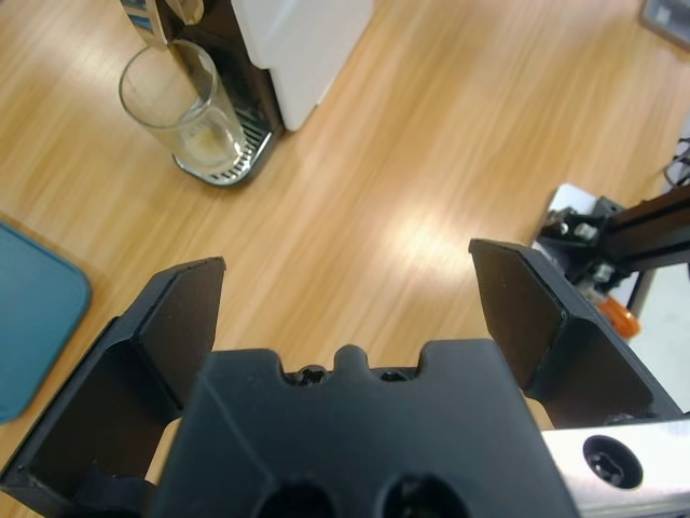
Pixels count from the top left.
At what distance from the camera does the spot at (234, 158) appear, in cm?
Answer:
around 30.3 cm
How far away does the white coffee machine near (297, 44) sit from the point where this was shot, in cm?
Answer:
around 25.4 cm
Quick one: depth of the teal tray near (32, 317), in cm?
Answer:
around 31.0 cm
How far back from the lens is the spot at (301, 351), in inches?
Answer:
around 12.4 in
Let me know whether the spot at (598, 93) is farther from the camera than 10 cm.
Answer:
yes
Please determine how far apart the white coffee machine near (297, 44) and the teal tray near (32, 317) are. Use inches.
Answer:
around 14.0 in
